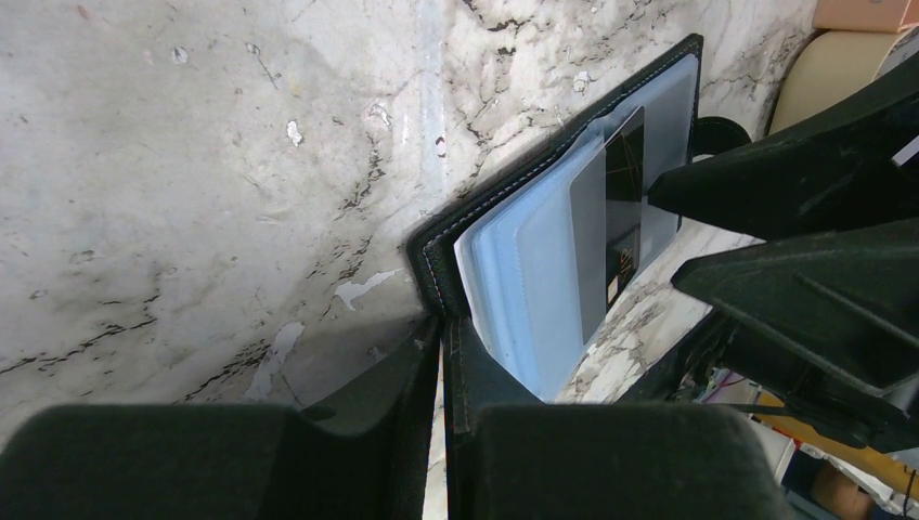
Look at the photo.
L/R of the card holder seen at [531, 282] w.r.t. gripper = right
dark card position in the image = [625, 207]
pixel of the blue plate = Not in this picture
